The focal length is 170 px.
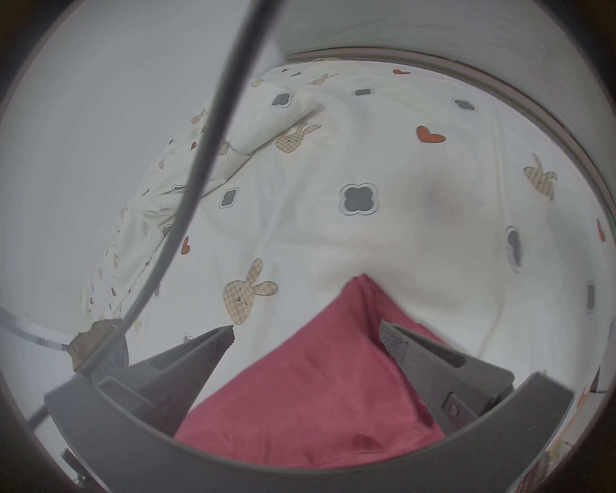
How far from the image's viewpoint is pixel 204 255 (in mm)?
259

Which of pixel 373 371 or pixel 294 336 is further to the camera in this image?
pixel 294 336

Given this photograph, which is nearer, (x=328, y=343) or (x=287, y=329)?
(x=328, y=343)

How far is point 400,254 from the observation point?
0.146 meters

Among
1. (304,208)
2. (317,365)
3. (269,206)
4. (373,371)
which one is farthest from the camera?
(269,206)

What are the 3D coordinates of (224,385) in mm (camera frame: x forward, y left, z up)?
(164, 109, -182)

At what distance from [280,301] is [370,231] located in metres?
0.121

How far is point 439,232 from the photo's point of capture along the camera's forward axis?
0.448ft

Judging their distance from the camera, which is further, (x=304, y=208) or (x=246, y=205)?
(x=246, y=205)

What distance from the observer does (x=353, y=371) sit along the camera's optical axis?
12.2 centimetres

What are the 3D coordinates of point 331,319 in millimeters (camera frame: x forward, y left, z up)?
(147, -22, -68)

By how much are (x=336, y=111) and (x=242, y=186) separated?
8.73 inches

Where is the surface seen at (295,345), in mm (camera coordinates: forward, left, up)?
(150, 11, -98)

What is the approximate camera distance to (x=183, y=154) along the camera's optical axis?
14.33 inches

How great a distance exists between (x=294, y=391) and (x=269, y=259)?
149 millimetres

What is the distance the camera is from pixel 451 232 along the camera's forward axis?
13.1 centimetres

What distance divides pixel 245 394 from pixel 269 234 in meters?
0.204

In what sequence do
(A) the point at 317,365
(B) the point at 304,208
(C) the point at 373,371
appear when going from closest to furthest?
1. (C) the point at 373,371
2. (A) the point at 317,365
3. (B) the point at 304,208

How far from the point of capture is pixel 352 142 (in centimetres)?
21.2

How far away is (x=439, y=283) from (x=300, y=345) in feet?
0.471

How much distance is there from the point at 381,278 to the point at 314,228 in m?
0.091

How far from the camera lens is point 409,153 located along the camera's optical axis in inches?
6.86

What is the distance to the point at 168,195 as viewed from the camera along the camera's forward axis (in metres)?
0.300
